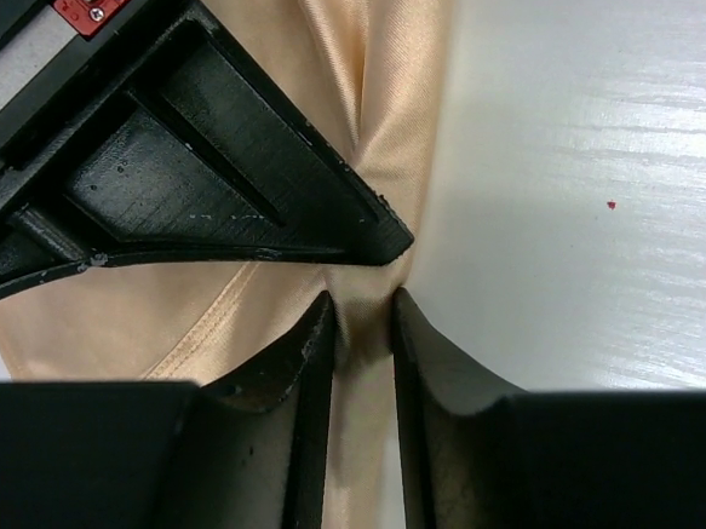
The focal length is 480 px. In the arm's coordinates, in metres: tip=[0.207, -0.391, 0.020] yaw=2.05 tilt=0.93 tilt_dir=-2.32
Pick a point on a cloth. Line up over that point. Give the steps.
Cloth: pixel (344, 26)
Going straight down, the gripper lands at: (361, 299)
Offset right in the image ≈ -0.006 m
Offset up in the image ≈ 0.088 m
Image right, in the arm's axes = (cos(yaw), sin(yaw)) = (cos(2.05), sin(2.05)) = (-0.461, 0.887)
Image up, in the arm's axes = (-sin(yaw), cos(yaw)) = (-0.887, -0.461)
Move = offset right * image right + offset up * image up = -0.006 * (-0.461, 0.887) + 0.088 * (-0.887, -0.461) = (-0.075, -0.046) m
Goal = tip + move = (0.207, -0.391) + (-0.075, -0.046) = (0.132, -0.437) m
Length of the move = sqrt((-0.075)^2 + (-0.046)^2) = 0.088 m
Already lined up (within 0.02 m)? 0.088 >= 0.02, so no
